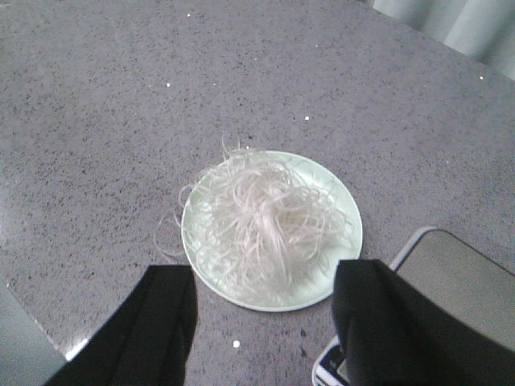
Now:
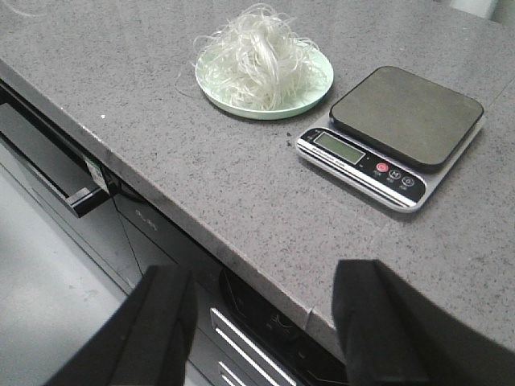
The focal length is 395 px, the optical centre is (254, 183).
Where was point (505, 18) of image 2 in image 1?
out of view
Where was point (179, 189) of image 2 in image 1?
out of view
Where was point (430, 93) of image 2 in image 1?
[492, 286]
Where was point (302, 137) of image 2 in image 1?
[322, 362]
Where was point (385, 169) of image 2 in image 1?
out of view
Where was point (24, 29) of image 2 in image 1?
out of view
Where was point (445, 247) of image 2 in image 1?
out of view
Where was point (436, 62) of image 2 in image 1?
[492, 187]
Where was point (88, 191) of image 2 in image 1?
hidden
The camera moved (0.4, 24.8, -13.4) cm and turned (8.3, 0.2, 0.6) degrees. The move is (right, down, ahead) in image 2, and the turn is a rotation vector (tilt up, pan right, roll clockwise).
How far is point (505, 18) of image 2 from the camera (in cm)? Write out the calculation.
Match in image 1: out of view, so can't triangulate
Estimated depth ≈ 68.9 cm
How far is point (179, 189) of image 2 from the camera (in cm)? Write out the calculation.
Match in image 1: out of view, so can't triangulate
Estimated depth ≈ 41.4 cm
